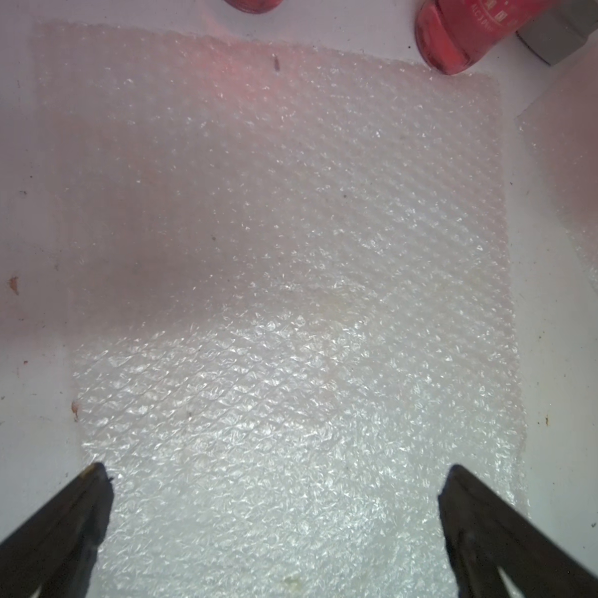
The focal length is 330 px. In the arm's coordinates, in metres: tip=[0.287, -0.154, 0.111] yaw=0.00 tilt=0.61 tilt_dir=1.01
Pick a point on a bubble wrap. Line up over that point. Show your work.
Bubble wrap: pixel (276, 185)
Spot straight below the gripper: (208, 399)
Offset right in the image ≈ 0.039 m
Offset up in the image ≈ 0.115 m
Image right, in the arm's axes = (cos(yaw), sin(yaw)) = (cos(0.00), sin(0.00)) = (1.000, 0.000)
Image up, in the arm's axes = (-sin(yaw), cos(yaw)) = (0.000, 1.000)
Move = offset right × image right + offset up × image up = 0.039 × (1.000, 0.000) + 0.115 × (0.000, 1.000) = (0.039, 0.115) m
New position = tip + move = (0.287, -0.154) + (0.039, 0.115) = (0.326, -0.039) m
Distance to move = √(0.039² + 0.115²) = 0.121 m
Already lined up (within 0.02 m)? 0.121 ≥ 0.02, so no
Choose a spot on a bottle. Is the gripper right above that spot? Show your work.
Bottle: pixel (459, 28)
Spot straight below the gripper: (208, 399)
Offset right in the image ≈ 0.160 m
Offset up in the image ≈ 0.219 m
Image right, in the arm's axes = (cos(yaw), sin(yaw)) = (cos(0.00), sin(0.00)) = (1.000, 0.000)
Image up, in the arm's axes = (-sin(yaw), cos(yaw)) = (0.000, 1.000)
Move = offset right × image right + offset up × image up = 0.160 × (1.000, 0.000) + 0.219 × (0.000, 1.000) = (0.160, 0.219) m
New position = tip + move = (0.287, -0.154) + (0.160, 0.219) = (0.447, 0.065) m
Distance to move = √(0.160² + 0.219²) = 0.271 m
Lined up (within 0.02 m)? 0.271 ≥ 0.02, so no
